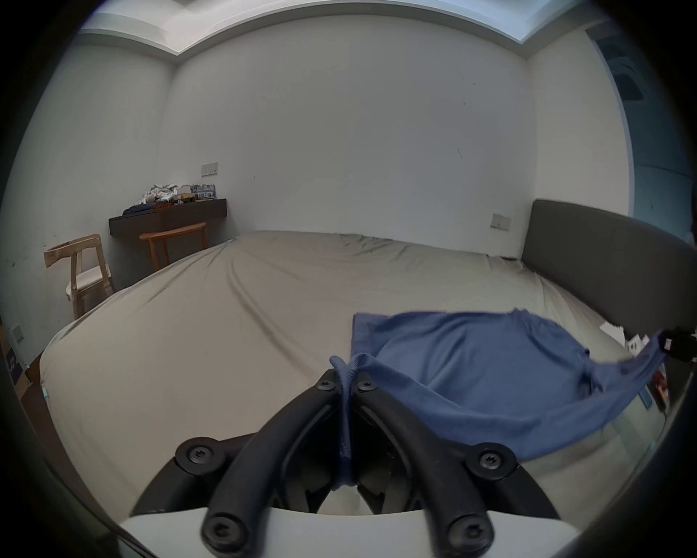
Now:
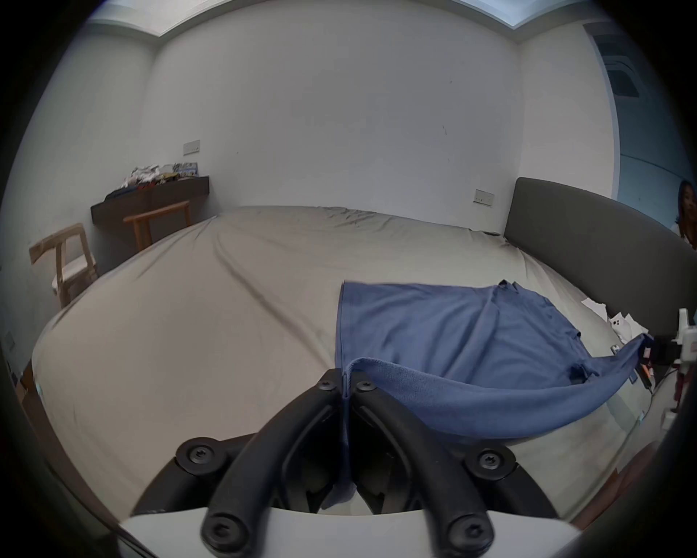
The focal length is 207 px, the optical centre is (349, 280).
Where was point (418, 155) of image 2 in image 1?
[433, 180]
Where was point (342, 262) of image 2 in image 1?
[356, 296]
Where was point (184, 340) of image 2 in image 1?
[192, 372]
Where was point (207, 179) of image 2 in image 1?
[224, 201]
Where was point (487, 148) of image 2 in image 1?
[502, 170]
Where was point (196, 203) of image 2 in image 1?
[213, 225]
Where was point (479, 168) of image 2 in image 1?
[494, 191]
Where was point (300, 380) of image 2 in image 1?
hidden
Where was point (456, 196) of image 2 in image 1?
[472, 221]
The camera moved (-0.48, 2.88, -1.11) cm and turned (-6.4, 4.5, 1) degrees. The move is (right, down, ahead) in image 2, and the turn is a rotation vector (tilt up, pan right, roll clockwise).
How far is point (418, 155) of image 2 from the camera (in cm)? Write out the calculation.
In image 1: (433, 180)
Lens distortion: too large to triangulate
Estimated depth ≈ 111.8 cm
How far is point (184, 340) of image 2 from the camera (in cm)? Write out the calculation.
In image 1: (192, 372)
Lens distortion: too large to triangulate
Estimated depth ≈ 26.2 cm
